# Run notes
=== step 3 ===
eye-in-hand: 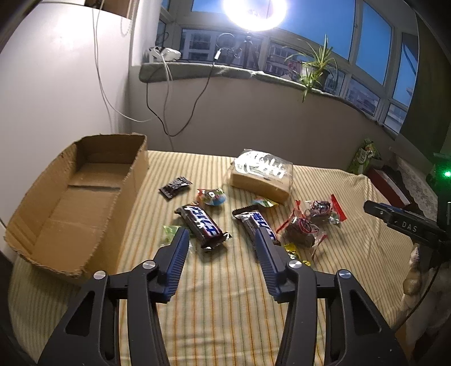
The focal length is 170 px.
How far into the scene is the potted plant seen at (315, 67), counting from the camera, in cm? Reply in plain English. Its depth is about 50.7 cm.
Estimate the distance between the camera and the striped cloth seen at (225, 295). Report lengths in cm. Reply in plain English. About 15.9 cm.
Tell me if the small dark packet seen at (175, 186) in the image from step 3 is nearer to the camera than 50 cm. Yes.
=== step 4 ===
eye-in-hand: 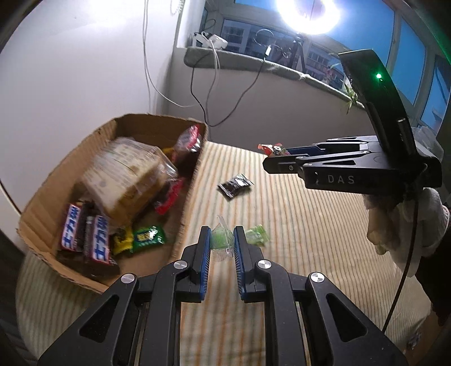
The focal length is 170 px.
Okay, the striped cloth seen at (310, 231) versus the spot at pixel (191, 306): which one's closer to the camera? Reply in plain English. The spot at pixel (191, 306) sits closer.
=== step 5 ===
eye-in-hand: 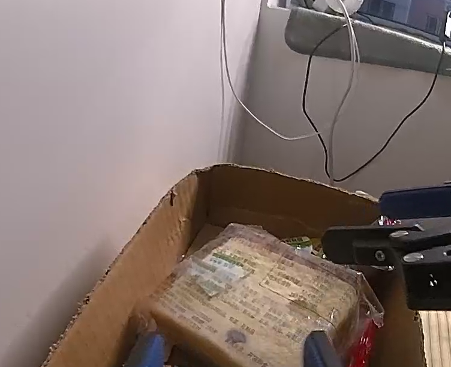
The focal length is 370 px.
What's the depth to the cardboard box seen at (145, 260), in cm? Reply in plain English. The camera is 22.6 cm from the cardboard box seen at (145, 260).
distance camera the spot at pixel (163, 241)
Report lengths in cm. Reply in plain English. Maybe 25.2 cm.
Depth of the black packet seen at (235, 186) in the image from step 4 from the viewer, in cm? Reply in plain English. About 24.8 cm from the camera.
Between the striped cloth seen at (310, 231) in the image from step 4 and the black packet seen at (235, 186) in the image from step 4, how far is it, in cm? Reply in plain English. About 13.0 cm apart.
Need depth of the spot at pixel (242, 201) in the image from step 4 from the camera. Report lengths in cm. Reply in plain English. I'd estimate 24.3 cm.
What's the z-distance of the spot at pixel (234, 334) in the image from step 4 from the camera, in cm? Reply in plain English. Somewhere near 11.5 cm.
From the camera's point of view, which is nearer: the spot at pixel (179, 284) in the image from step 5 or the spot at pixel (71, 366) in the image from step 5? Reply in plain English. The spot at pixel (71, 366) in the image from step 5 is in front.
